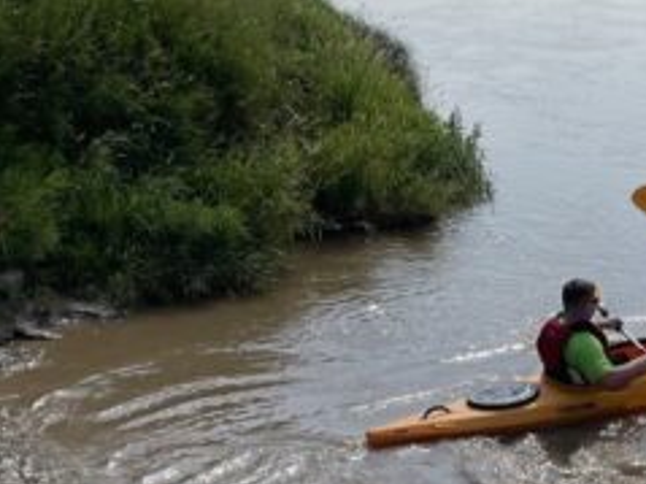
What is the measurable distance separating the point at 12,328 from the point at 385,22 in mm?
14961

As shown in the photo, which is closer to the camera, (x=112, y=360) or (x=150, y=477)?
(x=150, y=477)

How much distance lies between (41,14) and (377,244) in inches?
119

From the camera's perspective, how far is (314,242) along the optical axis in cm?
1304

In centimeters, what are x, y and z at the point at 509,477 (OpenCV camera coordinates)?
(96, 121, 872)

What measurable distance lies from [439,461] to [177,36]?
537 cm

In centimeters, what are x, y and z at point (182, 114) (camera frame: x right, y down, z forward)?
(-101, -92, 1260)

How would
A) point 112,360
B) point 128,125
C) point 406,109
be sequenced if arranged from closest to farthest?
point 112,360 → point 128,125 → point 406,109

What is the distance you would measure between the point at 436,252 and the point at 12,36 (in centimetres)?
352

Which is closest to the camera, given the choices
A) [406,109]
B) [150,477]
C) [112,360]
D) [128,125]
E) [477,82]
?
[150,477]

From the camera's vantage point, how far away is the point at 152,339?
35.2 feet

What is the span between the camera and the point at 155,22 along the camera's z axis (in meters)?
13.2

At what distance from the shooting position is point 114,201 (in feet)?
37.9

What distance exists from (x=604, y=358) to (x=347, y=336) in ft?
6.89

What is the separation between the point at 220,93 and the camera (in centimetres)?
1310

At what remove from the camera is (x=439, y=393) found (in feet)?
32.8

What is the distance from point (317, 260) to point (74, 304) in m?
2.28

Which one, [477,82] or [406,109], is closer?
[406,109]

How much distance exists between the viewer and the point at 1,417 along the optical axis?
9.20 meters

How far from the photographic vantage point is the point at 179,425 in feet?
30.3

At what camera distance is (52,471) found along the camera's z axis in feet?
27.8

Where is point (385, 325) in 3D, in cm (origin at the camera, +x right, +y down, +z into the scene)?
(41, 55, 1126)

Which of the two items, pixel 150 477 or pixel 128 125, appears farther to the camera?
pixel 128 125
